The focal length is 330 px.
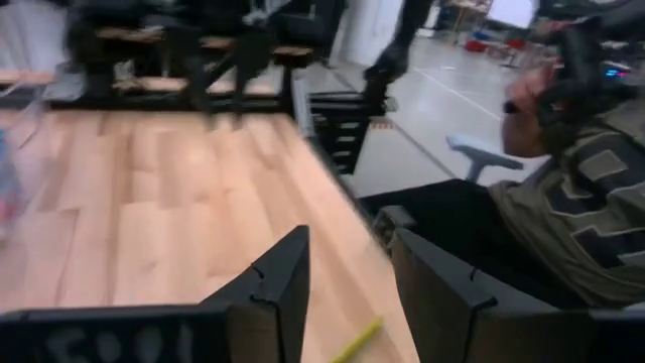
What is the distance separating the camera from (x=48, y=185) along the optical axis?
0.426 metres

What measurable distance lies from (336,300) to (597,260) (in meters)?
0.603

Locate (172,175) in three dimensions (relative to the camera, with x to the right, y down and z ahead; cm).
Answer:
(-23.1, -1.4, 49.4)

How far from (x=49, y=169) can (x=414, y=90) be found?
3925 millimetres

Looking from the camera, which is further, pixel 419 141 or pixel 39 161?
pixel 419 141

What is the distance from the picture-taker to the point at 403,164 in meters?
2.415

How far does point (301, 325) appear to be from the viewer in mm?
89

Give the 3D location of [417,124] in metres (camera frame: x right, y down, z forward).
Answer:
(0.871, -0.568, 3.069)

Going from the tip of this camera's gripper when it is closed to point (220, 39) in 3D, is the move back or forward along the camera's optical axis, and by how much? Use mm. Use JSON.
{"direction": "forward", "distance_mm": 164}

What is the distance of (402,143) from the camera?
271.7 centimetres

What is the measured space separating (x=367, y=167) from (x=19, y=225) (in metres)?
2.003

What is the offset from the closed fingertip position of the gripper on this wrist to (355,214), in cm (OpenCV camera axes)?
(3.7, 2.7, 40.4)

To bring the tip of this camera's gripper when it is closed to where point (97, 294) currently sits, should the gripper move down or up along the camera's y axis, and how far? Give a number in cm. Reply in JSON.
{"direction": "down", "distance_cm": 9.0}

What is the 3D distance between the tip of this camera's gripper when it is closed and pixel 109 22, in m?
0.251

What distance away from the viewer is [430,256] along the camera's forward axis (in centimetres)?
8.3

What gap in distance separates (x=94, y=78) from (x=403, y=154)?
2211mm

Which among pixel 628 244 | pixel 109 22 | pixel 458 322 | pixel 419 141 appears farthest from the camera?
pixel 419 141

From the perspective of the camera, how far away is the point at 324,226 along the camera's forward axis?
18.61 inches

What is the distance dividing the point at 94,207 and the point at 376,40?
4.193 metres

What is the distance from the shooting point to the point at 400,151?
8.472 feet

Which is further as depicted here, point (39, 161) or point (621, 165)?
point (621, 165)

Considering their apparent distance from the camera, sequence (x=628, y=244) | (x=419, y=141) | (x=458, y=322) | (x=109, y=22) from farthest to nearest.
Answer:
(x=419, y=141), (x=628, y=244), (x=109, y=22), (x=458, y=322)

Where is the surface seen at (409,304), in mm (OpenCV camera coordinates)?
(23, 33, 90)

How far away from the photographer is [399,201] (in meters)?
0.866

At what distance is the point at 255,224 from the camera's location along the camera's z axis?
1.468 feet

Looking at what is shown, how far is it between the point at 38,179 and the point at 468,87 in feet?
16.141

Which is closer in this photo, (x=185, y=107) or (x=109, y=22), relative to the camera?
(x=109, y=22)
